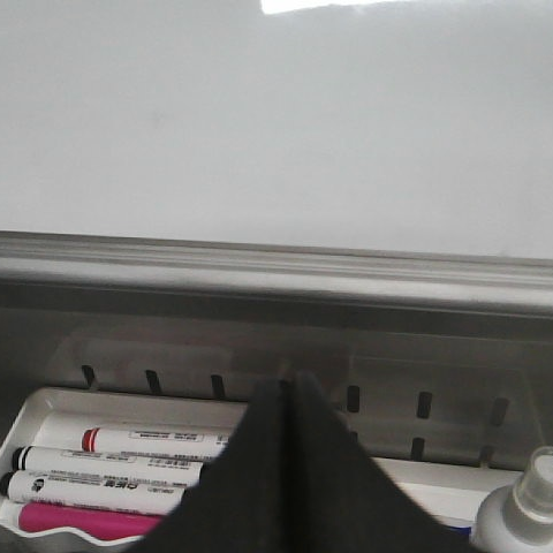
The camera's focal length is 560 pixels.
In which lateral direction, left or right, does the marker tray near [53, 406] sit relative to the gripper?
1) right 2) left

2)

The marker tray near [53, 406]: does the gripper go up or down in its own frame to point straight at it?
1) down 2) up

1)

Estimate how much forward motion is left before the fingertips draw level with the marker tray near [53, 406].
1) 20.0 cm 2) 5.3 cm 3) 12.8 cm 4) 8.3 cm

1)

